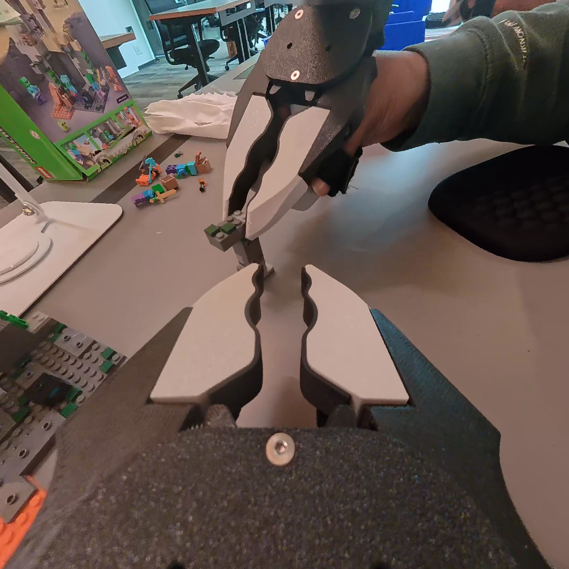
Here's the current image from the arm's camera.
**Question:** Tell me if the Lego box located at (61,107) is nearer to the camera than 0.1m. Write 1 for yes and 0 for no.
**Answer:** 0

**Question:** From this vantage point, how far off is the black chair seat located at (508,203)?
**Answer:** Roughly 0.220m.

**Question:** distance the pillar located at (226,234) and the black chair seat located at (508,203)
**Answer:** Roughly 0.255m.

